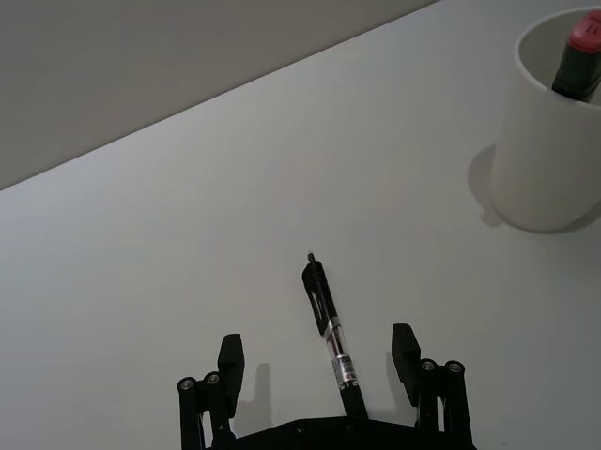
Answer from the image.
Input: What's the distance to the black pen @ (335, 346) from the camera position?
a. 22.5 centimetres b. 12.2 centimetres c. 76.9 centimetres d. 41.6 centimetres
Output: a.
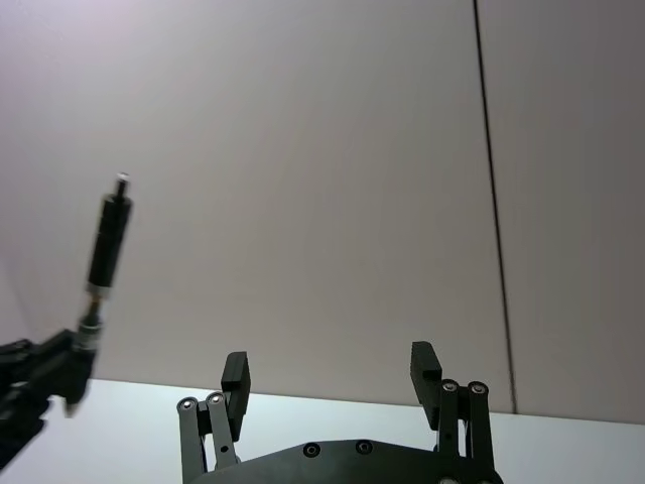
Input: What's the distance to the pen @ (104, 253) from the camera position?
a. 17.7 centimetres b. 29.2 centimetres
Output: a.
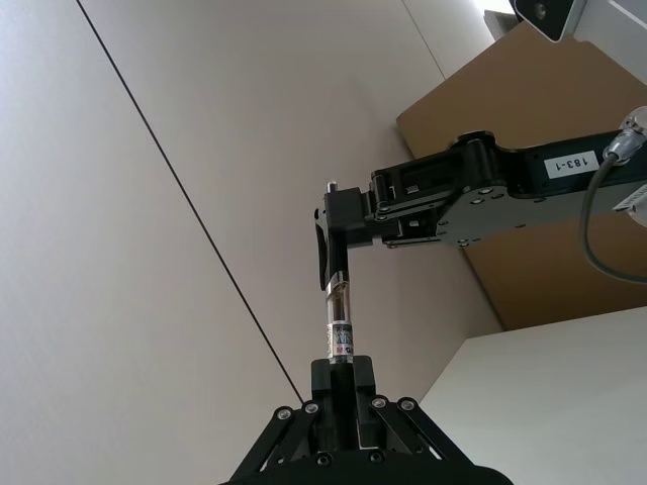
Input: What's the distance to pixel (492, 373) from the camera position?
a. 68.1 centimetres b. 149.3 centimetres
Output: a.
